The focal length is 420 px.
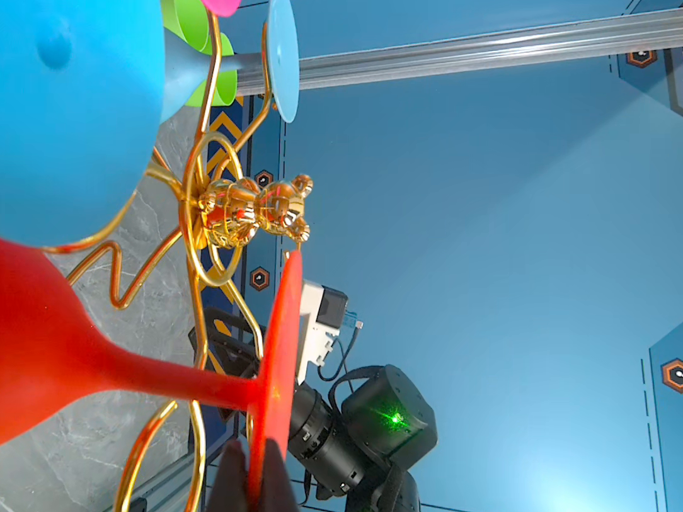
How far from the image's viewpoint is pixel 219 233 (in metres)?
0.186

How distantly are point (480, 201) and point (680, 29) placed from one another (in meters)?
0.397

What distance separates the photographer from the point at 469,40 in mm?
839

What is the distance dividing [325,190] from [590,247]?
457mm

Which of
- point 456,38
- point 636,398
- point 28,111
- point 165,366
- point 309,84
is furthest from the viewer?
point 309,84

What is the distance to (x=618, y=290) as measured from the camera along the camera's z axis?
2.626 ft

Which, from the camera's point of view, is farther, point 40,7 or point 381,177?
point 381,177

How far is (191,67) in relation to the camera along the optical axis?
24.4 cm

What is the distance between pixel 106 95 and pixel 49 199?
2.9cm

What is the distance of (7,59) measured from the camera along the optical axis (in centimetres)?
6.2

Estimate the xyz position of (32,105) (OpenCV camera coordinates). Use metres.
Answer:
(-0.058, -0.027, 0.068)

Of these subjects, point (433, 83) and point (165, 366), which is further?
point (433, 83)

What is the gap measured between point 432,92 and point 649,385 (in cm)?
56.9

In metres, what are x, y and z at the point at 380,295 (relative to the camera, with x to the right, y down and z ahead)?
(0.065, 0.065, 0.842)

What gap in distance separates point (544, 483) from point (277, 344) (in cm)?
82.2

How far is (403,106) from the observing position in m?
0.876

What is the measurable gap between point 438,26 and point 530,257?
0.418m

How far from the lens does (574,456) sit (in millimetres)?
782

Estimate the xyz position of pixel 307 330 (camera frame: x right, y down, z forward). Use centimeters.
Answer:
(-3.6, 6.5, 40.9)

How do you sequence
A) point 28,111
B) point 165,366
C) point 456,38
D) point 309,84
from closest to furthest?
point 28,111
point 165,366
point 456,38
point 309,84

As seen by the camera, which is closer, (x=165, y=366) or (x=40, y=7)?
(x=40, y=7)

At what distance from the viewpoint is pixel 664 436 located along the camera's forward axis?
773mm

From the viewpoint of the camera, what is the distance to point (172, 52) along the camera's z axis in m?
0.236
